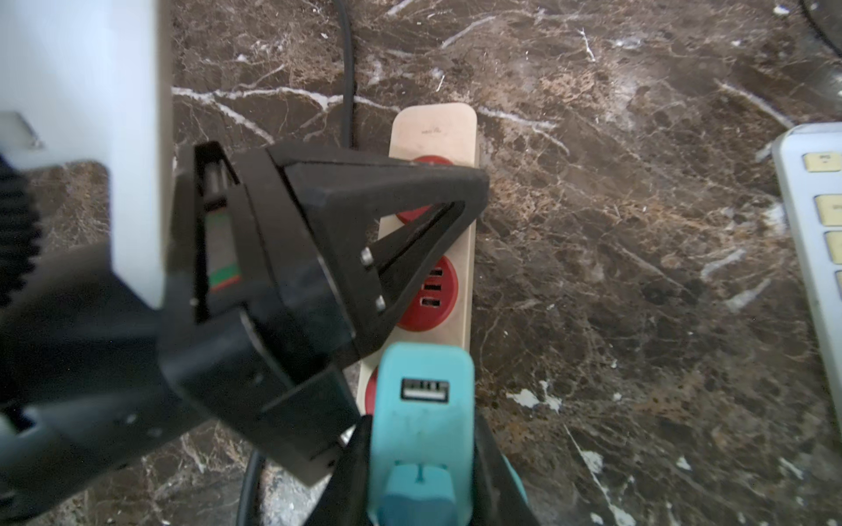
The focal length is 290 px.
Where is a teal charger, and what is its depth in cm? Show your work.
Pixel: (422, 426)
Edge pixels: (372, 433), (473, 435)
Apparent size = √((473 − 372)² + (435 − 433)²) = 101 px
Actual size ≈ 2.5 cm
Depth = focal length × actual size ÷ apparent size = 290 × 2.5 ÷ 101 = 7.2 cm
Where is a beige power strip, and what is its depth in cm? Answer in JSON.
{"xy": [437, 128], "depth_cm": 15.2}
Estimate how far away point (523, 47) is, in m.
0.19
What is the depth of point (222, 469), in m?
0.16
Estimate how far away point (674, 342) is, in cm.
13.8
